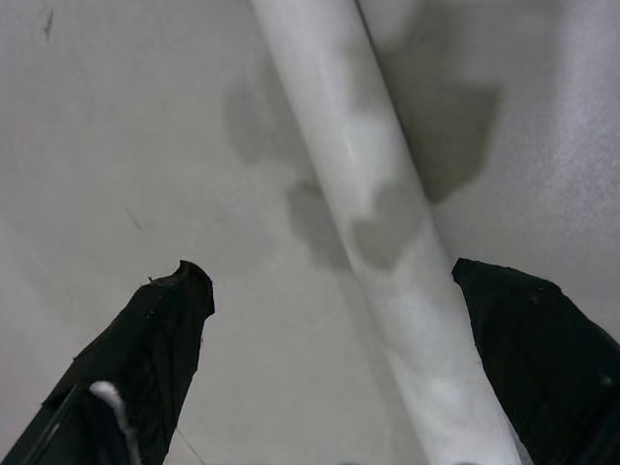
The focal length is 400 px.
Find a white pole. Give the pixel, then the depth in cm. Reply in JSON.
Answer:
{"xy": [378, 224], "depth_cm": 14.5}

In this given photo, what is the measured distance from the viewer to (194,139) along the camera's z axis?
197 millimetres

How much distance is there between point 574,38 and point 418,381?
5.22 inches

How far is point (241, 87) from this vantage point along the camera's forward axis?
0.17m

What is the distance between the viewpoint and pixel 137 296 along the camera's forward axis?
80 millimetres

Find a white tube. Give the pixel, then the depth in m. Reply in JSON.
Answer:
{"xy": [367, 193], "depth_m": 0.143}

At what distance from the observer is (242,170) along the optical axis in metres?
0.19

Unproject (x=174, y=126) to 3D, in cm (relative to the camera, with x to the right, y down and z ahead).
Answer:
(-6.8, -5.3, 20.0)

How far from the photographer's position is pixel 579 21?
121 millimetres

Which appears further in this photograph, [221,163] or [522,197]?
[221,163]

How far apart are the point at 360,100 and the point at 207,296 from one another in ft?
0.27

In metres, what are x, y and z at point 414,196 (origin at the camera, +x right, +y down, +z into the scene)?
(0.038, -0.013, 0.146)

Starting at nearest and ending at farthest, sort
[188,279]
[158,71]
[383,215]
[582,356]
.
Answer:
1. [582,356]
2. [188,279]
3. [383,215]
4. [158,71]

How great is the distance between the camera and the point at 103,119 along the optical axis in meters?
0.22

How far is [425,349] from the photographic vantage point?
15.6cm

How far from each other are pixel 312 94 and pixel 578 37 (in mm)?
84

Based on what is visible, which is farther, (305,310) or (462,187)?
(305,310)

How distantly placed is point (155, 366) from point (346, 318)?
13.8 centimetres

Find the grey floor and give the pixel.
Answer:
(111, 144)

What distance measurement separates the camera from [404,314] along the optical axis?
153 mm
